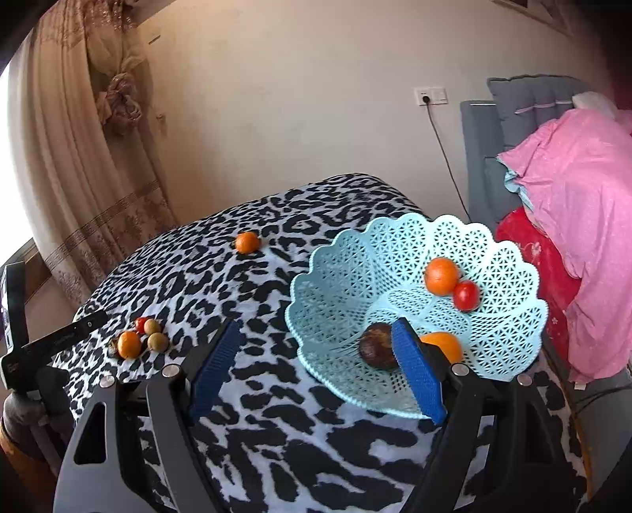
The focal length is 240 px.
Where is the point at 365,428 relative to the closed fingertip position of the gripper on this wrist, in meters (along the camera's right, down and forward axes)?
(0.037, 0.086, 0.013)

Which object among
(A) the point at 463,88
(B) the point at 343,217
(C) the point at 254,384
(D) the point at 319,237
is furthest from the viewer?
(A) the point at 463,88

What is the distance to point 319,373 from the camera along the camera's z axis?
140mm

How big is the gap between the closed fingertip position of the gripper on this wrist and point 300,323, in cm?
5.8

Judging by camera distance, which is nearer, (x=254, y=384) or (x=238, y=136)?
(x=254, y=384)

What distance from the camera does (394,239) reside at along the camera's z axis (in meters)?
0.266

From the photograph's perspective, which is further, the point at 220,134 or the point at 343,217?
the point at 220,134

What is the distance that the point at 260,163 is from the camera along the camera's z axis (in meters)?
1.149

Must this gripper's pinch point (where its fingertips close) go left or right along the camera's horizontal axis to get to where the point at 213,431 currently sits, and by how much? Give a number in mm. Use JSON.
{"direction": "left", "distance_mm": 89}

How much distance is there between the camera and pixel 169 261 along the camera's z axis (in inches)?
18.09

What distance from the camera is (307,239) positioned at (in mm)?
376

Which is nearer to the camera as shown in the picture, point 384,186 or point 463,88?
point 384,186

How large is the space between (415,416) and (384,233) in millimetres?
203

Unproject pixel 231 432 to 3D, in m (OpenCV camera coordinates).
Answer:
(-0.069, 0.147, 0.159)

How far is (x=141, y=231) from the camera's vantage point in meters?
0.942

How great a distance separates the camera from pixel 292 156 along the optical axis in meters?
1.125

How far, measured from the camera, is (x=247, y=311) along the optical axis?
0.927 ft

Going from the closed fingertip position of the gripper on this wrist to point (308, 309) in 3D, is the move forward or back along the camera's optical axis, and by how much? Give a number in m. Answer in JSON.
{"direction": "forward", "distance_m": 0.075}

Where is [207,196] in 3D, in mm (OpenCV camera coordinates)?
(-590, -349, 1240)

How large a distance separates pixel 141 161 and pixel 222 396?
1395 millimetres

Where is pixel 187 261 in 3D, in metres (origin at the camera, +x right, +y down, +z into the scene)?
(-0.246, 0.005, 0.431)

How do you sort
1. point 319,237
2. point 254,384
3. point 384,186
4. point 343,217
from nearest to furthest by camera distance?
point 254,384 < point 319,237 < point 343,217 < point 384,186

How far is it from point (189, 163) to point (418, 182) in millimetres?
1244

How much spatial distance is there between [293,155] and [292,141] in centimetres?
7.1

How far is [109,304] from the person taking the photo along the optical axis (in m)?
0.381

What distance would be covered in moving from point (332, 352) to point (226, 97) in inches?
49.44

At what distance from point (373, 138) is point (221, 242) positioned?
0.949m
